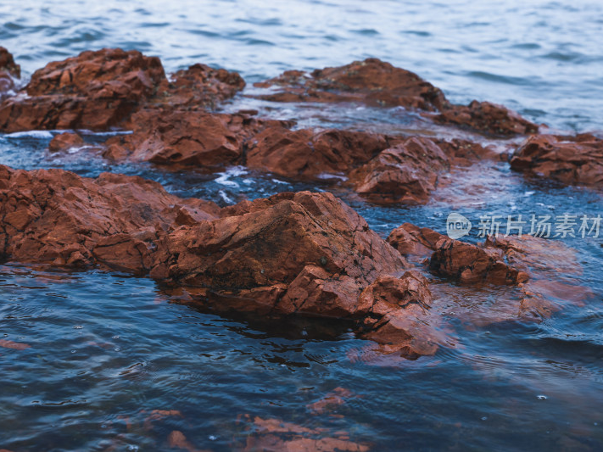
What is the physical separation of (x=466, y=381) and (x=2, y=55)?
14614 millimetres

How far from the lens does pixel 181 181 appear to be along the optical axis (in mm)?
9097

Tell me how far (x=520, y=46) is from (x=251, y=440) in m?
24.5

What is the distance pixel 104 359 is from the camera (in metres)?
4.41

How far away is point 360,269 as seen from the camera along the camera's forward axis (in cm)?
555

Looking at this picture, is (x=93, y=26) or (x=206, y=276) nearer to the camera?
(x=206, y=276)

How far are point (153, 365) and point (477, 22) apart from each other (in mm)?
29146

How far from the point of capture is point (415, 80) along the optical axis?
14257 millimetres

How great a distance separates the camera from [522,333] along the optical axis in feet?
16.6

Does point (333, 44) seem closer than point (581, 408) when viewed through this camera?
No

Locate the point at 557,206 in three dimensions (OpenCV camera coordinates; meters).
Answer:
(3.77, -0.29, 8.67)

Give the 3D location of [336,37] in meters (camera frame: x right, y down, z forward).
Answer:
(1.43, -7.76, 24.16)

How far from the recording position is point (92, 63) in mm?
12771

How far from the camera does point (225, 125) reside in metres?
10.4

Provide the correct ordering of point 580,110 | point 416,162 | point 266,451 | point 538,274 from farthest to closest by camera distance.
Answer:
point 580,110
point 416,162
point 538,274
point 266,451

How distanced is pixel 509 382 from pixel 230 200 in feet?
16.5

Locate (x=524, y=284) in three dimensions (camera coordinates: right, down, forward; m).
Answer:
(2.21, 0.58, 5.83)

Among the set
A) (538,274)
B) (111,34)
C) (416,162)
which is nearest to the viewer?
(538,274)

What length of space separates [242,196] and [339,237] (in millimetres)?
3260

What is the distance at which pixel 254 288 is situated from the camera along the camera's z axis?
17.8 ft

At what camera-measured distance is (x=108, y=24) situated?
23510 mm

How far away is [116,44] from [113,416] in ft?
61.9
